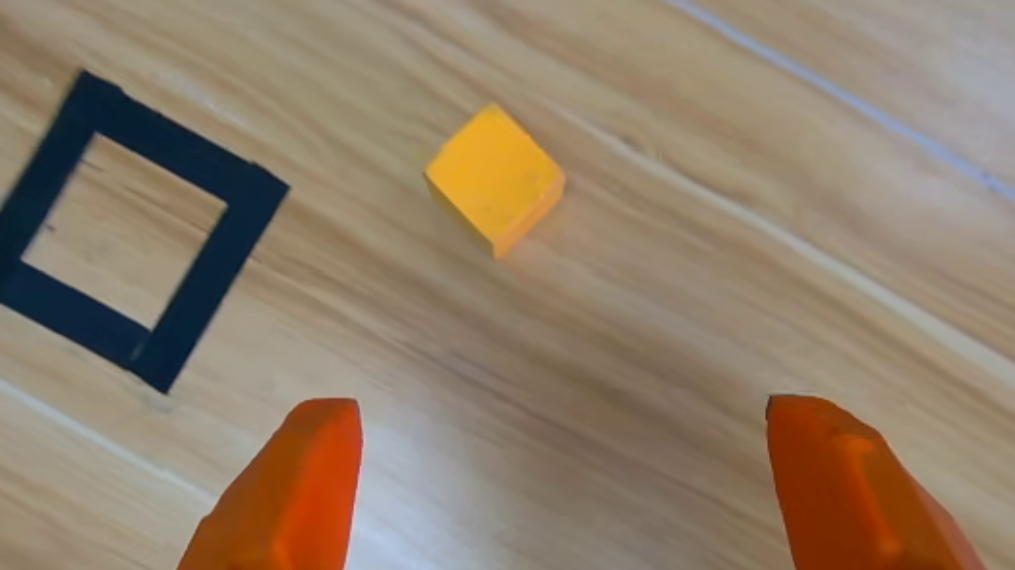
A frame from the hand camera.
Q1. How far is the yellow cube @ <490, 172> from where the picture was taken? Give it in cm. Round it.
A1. Approx. 28 cm.

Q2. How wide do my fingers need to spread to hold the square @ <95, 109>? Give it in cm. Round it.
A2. Approx. 10 cm.

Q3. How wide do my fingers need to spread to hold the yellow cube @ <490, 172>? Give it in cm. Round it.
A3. Approx. 4 cm.

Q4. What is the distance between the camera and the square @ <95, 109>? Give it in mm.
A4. Approx. 317 mm.

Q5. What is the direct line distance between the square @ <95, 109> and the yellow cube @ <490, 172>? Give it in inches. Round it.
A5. Approx. 7 in.

